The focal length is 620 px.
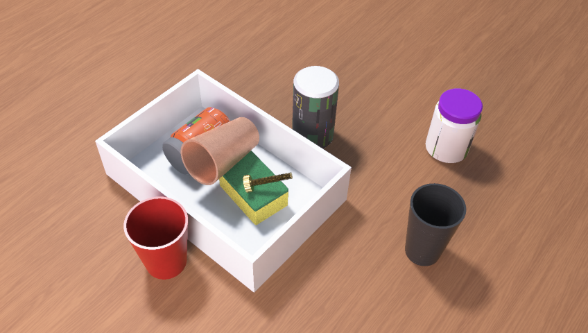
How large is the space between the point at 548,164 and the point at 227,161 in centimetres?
50.0

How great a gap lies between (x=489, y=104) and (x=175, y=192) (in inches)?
21.16

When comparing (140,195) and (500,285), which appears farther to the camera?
(140,195)

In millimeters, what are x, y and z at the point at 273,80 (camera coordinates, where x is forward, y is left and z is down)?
(1074, 35, -148)

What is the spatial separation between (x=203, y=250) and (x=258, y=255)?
0.384ft

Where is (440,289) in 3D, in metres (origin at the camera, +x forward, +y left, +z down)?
(0.826, -0.194, 0.163)

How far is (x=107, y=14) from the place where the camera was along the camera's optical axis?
117.7cm

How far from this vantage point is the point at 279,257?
82.0 cm

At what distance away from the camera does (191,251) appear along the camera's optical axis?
85.5 centimetres

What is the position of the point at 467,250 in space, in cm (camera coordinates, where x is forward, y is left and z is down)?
(86.6, -24.0, 11.6)

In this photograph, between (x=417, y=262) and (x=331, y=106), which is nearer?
(x=417, y=262)

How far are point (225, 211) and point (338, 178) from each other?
6.79 inches

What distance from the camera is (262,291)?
0.819 metres

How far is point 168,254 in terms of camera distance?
76.9cm

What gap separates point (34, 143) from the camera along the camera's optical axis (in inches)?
38.19

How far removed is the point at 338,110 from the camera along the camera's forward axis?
1.031 meters

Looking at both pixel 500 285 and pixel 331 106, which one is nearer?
pixel 500 285

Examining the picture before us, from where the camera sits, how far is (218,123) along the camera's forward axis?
0.920 meters

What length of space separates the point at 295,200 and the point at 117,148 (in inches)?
10.64

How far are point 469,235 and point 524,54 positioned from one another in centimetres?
42.6

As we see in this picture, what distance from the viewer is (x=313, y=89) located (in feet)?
2.905
